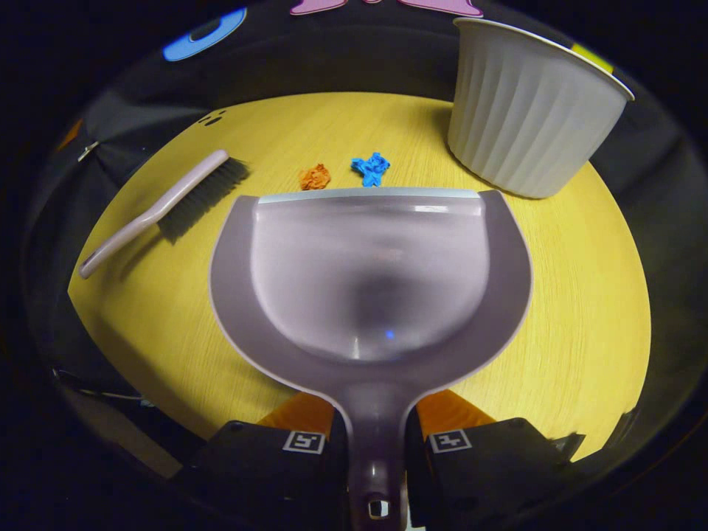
(1) In terms of distance from the camera, does the point at (x=414, y=178) exceed the dustpan at (x=372, y=273)? Return a boolean.
Solution: True
(2) nearer the camera? the point at (x=363, y=238) or the point at (x=528, y=183)
Solution: The point at (x=363, y=238).
(3) What depth does the camera see the point at (x=407, y=330) at? Measure in inches.
Solution: 6.0 inches.
(4) Determine the distance from the point at (x=414, y=178) to the point at (x=548, y=246). Measure in inches.
Solution: 7.5 inches.
(5) Tell me which of the point at (x=374, y=125) and the point at (x=548, y=246) is more distant from the lens.
Solution: The point at (x=374, y=125).
(6) Measure the straight-line distance from the point at (x=400, y=261) to the point at (x=374, y=125). Measure in inches.
Solution: 12.8 inches.
(7) Camera-to-point at (x=400, y=261) range? Measure in inches.
Solution: 6.6 inches.
